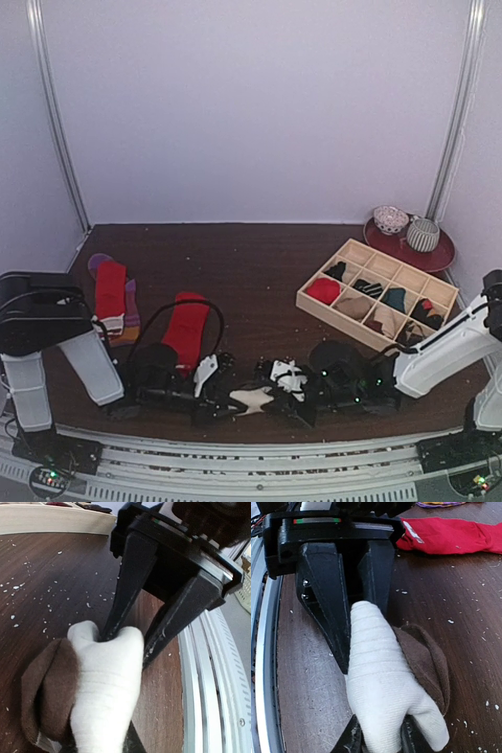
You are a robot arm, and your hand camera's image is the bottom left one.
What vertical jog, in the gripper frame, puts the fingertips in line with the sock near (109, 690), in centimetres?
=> Offset is 3.3 cm up.
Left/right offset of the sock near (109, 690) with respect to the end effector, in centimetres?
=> Maybe 0.3 cm right.
